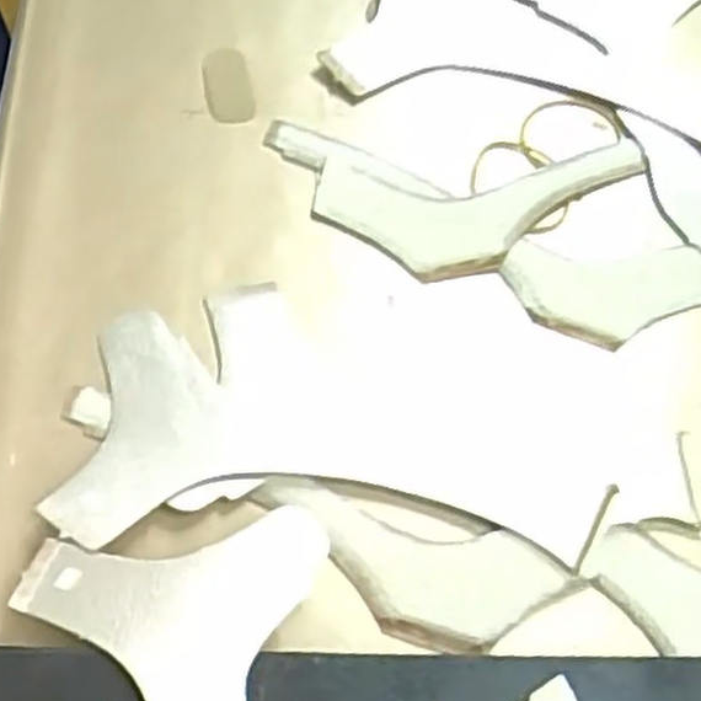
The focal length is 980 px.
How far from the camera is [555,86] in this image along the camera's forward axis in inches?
17.44

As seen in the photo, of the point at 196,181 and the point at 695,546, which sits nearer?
the point at 695,546

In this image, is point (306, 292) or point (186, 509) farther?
point (306, 292)

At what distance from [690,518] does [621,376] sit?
2.26 inches

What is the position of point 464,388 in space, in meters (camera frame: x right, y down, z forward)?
(0.042, 0.014, 0.367)

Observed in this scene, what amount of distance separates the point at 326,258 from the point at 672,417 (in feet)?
0.466

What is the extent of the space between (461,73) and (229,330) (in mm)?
163

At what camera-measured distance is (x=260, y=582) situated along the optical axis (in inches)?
11.89

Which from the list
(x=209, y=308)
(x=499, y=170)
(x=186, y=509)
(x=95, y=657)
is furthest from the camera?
(x=499, y=170)

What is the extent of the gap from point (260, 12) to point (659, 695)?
0.321 metres

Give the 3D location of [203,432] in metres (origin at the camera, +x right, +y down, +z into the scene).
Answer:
(-0.052, 0.029, 0.342)

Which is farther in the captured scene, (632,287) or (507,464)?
(632,287)

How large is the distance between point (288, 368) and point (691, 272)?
16.7 cm

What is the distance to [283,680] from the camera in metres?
0.286

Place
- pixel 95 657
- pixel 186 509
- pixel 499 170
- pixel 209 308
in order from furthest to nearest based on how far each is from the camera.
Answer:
1. pixel 499 170
2. pixel 209 308
3. pixel 186 509
4. pixel 95 657

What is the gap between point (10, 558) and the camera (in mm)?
316

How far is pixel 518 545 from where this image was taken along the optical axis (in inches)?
13.25

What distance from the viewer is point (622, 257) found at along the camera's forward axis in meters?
0.404

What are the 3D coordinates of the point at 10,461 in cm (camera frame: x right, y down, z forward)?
(-11.9, 3.9, 33.3)

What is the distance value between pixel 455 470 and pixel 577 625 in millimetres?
65

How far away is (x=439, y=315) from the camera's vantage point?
0.384 m

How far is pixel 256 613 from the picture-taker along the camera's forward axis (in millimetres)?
295

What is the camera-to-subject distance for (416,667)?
0.294 metres
